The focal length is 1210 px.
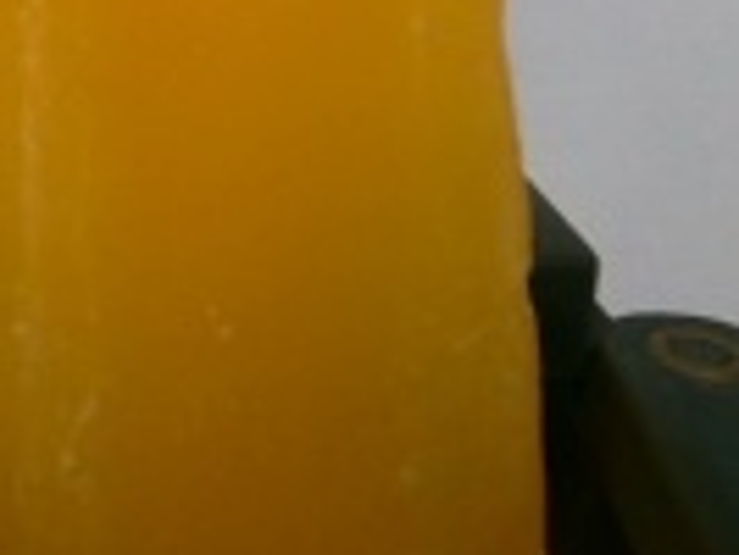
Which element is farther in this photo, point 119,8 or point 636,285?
point 636,285

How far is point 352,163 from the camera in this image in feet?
0.24

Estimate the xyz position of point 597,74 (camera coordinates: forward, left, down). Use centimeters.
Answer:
(22.3, -3.8, -3.6)

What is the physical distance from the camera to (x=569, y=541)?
0.09 meters

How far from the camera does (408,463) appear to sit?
75 millimetres

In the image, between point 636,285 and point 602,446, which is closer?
point 602,446

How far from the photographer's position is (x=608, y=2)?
0.23 meters

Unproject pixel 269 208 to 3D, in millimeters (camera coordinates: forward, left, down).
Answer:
(73, 6, -4)

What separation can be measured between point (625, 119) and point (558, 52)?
0.053ft

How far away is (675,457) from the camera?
0.242ft

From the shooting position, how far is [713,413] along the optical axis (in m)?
0.08

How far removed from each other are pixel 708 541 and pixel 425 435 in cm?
1.6

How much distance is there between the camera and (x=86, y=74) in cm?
7.0

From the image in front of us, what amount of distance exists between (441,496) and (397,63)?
0.085 ft

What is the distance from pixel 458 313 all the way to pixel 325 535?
0.01m

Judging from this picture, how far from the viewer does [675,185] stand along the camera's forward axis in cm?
22.4

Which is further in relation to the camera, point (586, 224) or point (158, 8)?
point (586, 224)

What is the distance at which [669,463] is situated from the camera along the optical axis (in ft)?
0.24

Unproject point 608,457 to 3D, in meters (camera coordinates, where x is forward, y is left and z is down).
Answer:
(0.081, -0.014, 0.011)

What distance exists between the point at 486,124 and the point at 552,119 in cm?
14.7
